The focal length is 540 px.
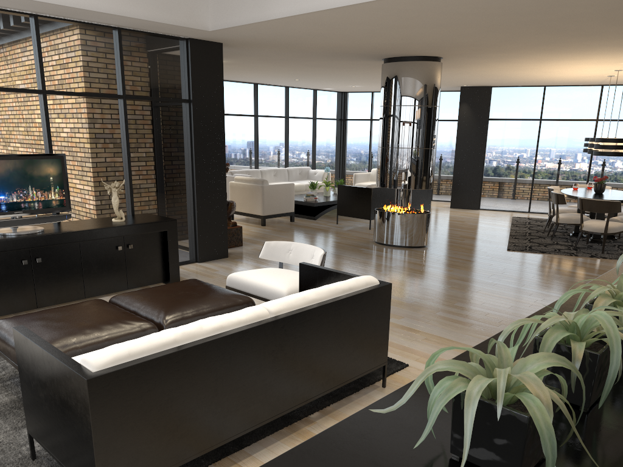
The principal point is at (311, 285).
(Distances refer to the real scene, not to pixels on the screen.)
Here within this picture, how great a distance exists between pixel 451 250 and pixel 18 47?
6.03m

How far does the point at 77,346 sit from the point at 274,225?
274 inches

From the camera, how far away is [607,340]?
1227 mm

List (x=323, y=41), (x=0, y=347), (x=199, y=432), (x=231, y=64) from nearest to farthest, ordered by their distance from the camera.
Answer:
(x=199, y=432) < (x=0, y=347) < (x=323, y=41) < (x=231, y=64)

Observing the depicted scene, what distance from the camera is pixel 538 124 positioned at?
11757 millimetres

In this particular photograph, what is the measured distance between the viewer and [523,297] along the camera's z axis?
584 centimetres

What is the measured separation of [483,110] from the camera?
1200 cm

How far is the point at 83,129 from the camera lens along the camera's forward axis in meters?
5.76

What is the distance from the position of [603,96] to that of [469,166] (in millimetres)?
2963

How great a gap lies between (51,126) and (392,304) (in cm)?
395

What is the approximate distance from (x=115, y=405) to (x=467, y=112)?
38.3 ft

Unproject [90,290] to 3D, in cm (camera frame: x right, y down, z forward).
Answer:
(-224, 5, 545)

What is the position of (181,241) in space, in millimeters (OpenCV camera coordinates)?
(-1679, -559, 6942)

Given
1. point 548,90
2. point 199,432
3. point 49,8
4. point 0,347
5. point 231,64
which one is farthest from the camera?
point 548,90

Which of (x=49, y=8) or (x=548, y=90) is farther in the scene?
(x=548, y=90)

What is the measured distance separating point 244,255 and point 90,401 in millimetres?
5510

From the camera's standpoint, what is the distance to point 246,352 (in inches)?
105

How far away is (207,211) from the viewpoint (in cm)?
702

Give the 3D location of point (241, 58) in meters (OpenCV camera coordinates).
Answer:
(-1.04, -3.39, 8.02)

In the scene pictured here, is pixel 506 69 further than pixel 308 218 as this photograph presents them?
No

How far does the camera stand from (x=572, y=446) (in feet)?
3.65

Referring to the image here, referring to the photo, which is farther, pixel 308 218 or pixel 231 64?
pixel 308 218

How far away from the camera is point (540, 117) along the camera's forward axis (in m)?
11.7
